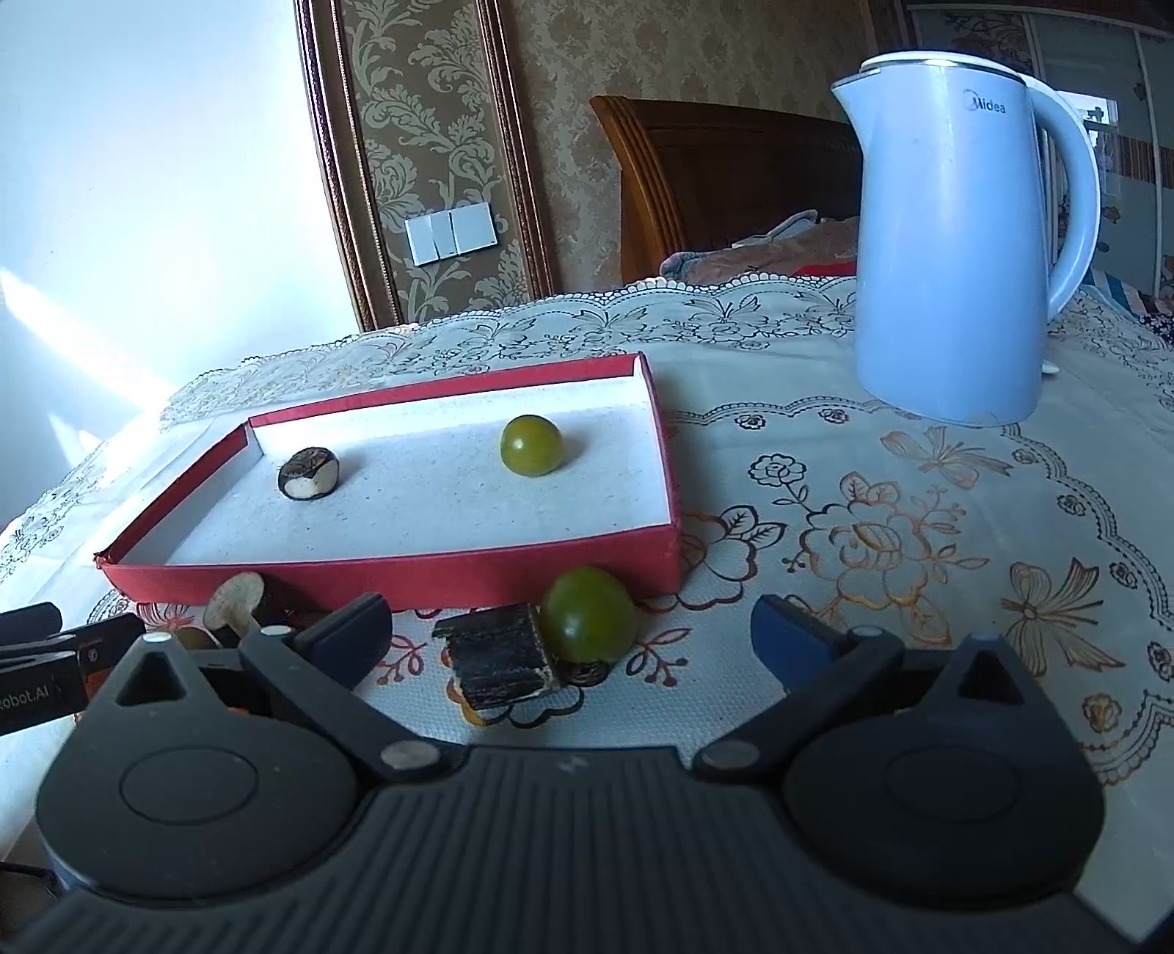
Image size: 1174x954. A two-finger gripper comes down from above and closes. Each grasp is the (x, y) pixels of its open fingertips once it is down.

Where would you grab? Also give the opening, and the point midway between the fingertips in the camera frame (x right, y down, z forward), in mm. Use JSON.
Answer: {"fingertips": [[438, 690], [649, 621]], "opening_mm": 77, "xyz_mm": [-9, 66, 180]}

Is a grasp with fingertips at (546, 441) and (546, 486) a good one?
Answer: Yes

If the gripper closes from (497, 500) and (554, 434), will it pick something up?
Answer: Yes

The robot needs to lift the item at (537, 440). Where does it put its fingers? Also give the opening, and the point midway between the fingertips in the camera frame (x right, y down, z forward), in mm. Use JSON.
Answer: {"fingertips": [[484, 466], [590, 456]], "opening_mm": 59, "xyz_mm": [-19, -3, 298]}

